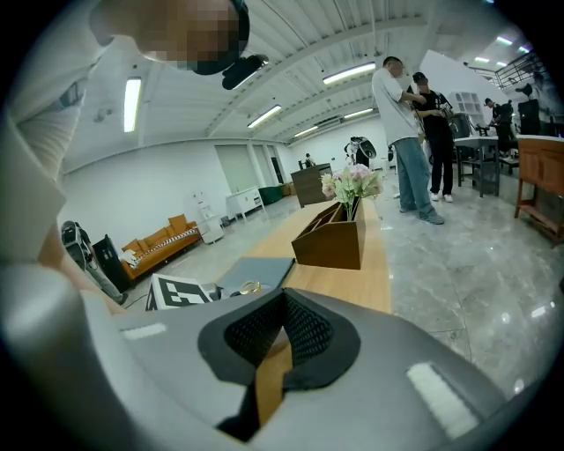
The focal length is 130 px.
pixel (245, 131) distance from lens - 13 ft.
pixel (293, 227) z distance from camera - 2 ft.
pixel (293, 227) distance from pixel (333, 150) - 18 ft.
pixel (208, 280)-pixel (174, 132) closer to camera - Pixel (208, 280).
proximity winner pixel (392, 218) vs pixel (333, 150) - Pixel (392, 218).
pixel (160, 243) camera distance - 7 ft.
